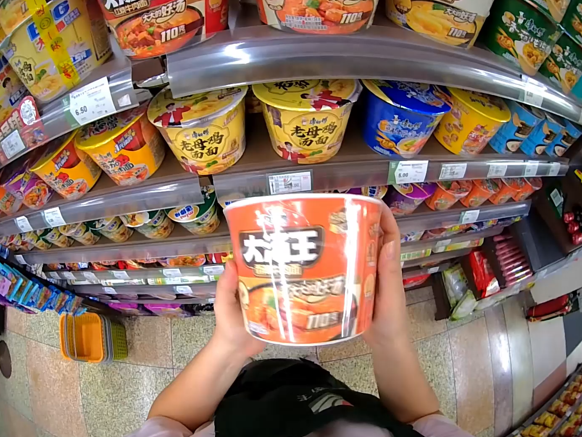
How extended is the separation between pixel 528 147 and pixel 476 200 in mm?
198

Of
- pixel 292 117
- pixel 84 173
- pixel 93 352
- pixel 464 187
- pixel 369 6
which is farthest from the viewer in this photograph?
pixel 93 352

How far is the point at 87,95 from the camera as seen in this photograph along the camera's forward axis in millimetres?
174

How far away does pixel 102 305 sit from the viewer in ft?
3.578

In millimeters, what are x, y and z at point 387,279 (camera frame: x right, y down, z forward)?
(82, 51, 205)

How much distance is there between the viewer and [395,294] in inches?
8.04

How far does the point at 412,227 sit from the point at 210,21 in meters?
0.626

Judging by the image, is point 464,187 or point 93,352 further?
point 93,352

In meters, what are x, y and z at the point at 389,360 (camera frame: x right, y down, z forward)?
(0.103, 0.147, 0.225)

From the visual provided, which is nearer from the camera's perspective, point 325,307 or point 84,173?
point 325,307

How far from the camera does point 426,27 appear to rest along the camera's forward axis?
19.1cm

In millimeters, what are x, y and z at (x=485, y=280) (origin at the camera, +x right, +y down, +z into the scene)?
(946, 299, 969)

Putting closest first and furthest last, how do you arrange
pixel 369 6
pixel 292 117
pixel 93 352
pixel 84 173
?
pixel 369 6 < pixel 292 117 < pixel 84 173 < pixel 93 352

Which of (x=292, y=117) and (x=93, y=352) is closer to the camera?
(x=292, y=117)

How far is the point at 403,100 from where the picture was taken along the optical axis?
273 mm

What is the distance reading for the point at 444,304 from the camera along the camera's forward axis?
1306 millimetres

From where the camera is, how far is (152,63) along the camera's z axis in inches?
7.06

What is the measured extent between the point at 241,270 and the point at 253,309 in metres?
0.033

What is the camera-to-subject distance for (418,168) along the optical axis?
14.40 inches

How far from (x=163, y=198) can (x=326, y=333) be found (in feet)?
1.383

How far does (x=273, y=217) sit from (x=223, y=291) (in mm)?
86

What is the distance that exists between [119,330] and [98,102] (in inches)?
60.96

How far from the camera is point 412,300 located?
144.0 centimetres
